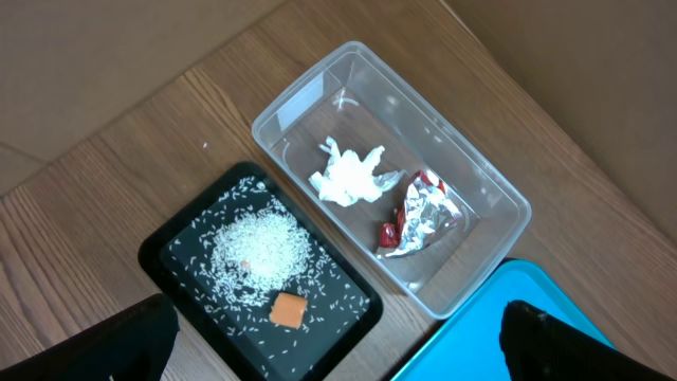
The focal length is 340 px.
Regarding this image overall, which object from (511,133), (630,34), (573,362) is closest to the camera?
(573,362)

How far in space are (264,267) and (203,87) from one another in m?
0.276

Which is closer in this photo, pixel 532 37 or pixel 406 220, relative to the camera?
pixel 406 220

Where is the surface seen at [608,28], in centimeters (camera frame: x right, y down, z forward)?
(32.5, -19.7, 41.1)

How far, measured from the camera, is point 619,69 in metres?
0.432

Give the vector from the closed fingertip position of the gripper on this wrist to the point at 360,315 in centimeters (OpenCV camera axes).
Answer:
(2.9, 13.4, 36.7)

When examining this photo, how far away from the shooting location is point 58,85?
373mm

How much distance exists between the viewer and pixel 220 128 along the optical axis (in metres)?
0.493

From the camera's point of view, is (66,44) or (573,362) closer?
(573,362)

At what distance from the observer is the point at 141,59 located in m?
0.425

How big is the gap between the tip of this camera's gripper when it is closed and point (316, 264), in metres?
0.380

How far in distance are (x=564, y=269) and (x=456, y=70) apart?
0.349m

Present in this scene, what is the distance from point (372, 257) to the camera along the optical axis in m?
0.389

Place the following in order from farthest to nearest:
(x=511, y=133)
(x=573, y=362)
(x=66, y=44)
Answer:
(x=511, y=133) > (x=66, y=44) > (x=573, y=362)

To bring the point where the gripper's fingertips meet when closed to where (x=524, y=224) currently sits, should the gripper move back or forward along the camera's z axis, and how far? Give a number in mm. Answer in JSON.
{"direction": "forward", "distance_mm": 310}

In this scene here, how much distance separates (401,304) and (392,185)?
0.537 ft

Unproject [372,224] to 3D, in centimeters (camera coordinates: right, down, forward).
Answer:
(4.7, 4.7, 48.7)

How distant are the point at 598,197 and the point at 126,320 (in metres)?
0.652

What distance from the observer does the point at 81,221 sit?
0.448 meters

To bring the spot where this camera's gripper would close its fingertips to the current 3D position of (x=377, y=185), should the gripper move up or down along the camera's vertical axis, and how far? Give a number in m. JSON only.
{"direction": "up", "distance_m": 0.041}

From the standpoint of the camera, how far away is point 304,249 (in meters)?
0.470

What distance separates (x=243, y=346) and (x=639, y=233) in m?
0.617

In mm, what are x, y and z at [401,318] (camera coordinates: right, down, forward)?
(85, 173, 470)

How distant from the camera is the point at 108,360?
0.068m

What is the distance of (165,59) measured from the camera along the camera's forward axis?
1.496 ft

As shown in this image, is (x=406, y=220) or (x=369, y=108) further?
(x=369, y=108)

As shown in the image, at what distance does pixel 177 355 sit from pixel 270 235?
0.615ft
